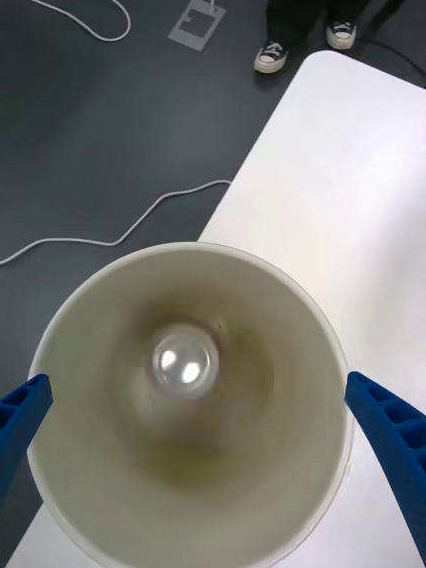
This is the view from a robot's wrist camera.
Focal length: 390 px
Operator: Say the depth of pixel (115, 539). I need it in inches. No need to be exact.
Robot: 10
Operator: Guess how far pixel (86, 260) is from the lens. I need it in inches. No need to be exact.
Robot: 52
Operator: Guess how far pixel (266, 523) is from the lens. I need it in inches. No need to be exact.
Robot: 10
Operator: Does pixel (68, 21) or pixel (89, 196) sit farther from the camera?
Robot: pixel (68, 21)
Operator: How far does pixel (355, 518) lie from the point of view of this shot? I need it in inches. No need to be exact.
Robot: 18
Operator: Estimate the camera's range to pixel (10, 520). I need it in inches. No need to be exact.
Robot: 46
